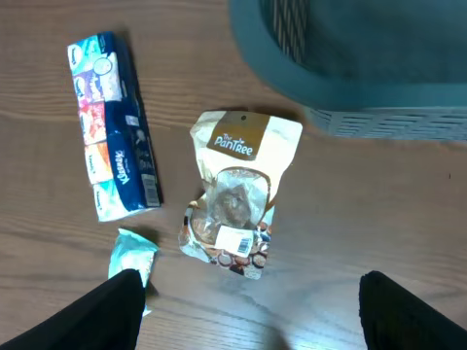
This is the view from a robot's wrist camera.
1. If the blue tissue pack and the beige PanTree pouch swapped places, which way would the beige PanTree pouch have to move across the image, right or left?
left
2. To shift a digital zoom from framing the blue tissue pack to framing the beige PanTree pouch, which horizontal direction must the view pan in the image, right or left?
right
